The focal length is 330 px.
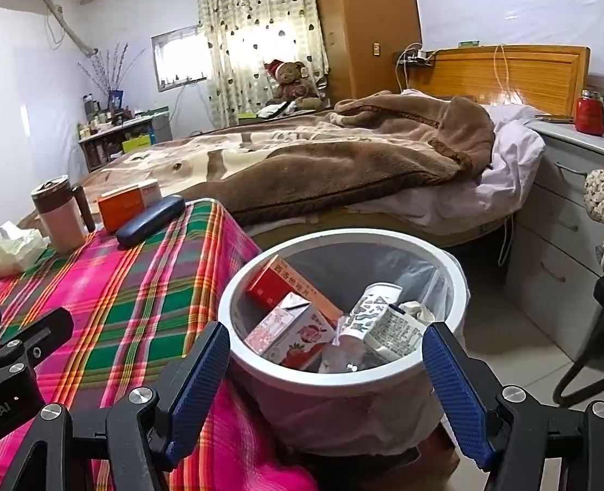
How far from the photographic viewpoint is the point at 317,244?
41.5 cm

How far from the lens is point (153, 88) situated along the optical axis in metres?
2.501

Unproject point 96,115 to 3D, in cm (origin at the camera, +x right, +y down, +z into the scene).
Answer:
(-179.4, -111.0, 233.4)

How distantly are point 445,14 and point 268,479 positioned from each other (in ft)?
7.132

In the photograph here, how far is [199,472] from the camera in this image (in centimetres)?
17.1

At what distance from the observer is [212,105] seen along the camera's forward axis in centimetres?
260.1

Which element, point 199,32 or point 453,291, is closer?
point 453,291

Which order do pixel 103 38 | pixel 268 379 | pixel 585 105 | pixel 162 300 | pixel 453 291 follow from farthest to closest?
1. pixel 103 38
2. pixel 585 105
3. pixel 162 300
4. pixel 453 291
5. pixel 268 379

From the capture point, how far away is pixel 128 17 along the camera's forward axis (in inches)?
84.70

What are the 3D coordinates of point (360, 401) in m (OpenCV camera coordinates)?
(0.042, 0.115, 0.225)

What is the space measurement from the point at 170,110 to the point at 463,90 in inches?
92.14

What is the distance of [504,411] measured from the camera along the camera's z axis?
0.065 metres

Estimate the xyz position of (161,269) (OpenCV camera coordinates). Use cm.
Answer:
(-18.0, 3.0, 40.4)

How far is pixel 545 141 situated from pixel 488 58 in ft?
2.761

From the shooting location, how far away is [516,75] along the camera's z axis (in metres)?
1.018

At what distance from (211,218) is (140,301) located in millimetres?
220

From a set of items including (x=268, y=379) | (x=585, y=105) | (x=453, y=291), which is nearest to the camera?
(x=268, y=379)

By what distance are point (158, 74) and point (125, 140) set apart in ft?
2.126

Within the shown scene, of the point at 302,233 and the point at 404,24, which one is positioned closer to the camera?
the point at 302,233

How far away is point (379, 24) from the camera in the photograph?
71.19 inches

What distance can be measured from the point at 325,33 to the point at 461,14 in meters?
1.257

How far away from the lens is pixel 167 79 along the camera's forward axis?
8.194 ft

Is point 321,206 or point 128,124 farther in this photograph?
point 128,124
